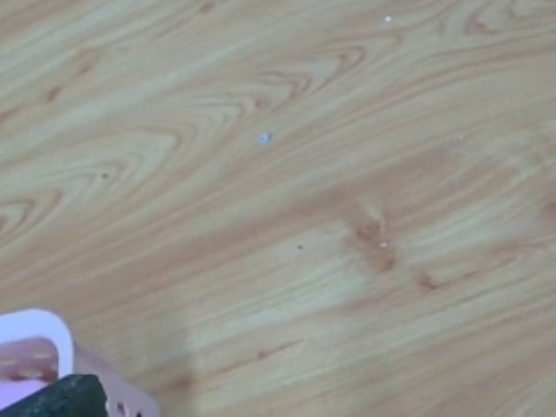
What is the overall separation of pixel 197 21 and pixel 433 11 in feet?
0.420

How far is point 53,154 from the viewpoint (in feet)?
1.418

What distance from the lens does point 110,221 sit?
0.398m

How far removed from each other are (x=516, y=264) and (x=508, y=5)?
13.0 centimetres

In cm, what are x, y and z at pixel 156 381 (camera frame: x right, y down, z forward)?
(-5.4, 7.7, 34.9)

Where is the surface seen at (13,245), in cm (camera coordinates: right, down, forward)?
(-13.5, 2.0, 41.4)

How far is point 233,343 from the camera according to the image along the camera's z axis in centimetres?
34.4

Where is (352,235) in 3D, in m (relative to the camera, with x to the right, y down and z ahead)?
(0.033, 0.012, 0.347)

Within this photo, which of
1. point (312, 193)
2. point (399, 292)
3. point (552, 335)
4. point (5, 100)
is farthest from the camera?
point (5, 100)

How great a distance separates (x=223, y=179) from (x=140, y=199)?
4.5 centimetres

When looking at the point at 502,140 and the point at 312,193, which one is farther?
the point at 312,193

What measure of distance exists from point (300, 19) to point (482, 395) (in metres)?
0.214

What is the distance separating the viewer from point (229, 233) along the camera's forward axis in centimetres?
37.1

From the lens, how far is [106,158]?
16.46 inches

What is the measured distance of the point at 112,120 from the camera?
0.428 meters

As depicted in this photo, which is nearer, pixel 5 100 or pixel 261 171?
pixel 261 171

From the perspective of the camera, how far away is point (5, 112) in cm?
45.9

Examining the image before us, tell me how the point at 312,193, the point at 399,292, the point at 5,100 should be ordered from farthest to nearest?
1. the point at 5,100
2. the point at 312,193
3. the point at 399,292

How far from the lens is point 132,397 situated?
1.033ft

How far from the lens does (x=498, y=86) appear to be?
1.166 feet

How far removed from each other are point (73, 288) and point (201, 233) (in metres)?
0.070

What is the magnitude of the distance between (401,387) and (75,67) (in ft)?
0.860
